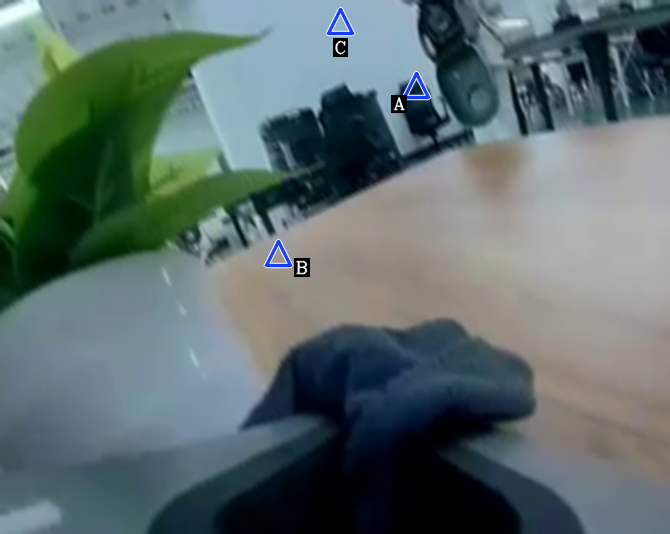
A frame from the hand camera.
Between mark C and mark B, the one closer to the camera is mark B.
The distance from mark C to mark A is 1.40m.
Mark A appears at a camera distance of 4.48m.
